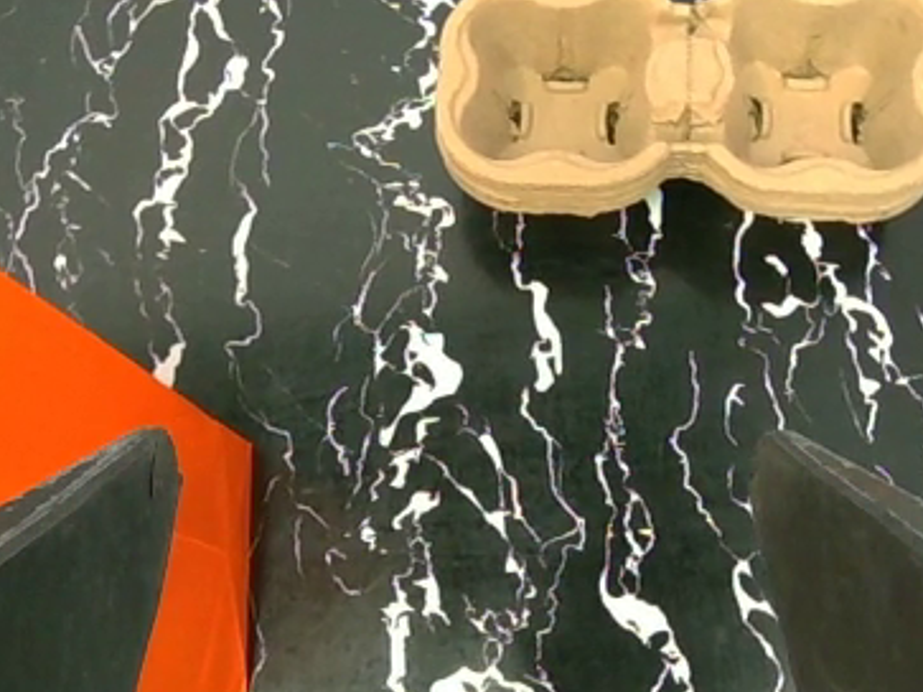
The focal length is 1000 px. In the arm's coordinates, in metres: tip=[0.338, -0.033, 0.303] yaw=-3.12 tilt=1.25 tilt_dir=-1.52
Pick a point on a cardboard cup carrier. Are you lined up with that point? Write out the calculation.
Cardboard cup carrier: at (700, 92)
Going straight down, the gripper lands at: (538, 623)
Error right in the picture: about 0.076 m
Error up in the picture: about 0.202 m
Picture right, in the arm's axes = (cos(yaw), sin(yaw)) = (cos(-3.12), sin(-3.12)) = (-1.000, -0.022)
Picture up, in the arm's axes = (-sin(yaw), cos(yaw)) = (0.022, -1.000)
Move = error right * picture right + error up * picture up = 0.076 * (-1.000, -0.022) + 0.202 * (0.022, -1.000) = (-0.072, -0.204) m
Target = tip + move = (0.338, -0.033) + (-0.072, -0.204) = (0.266, -0.237) m
Length of the move = sqrt((-0.072)^2 + (-0.204)^2) = 0.216 m
Lined up (within 0.02 m)? 0.216 >= 0.02, so no
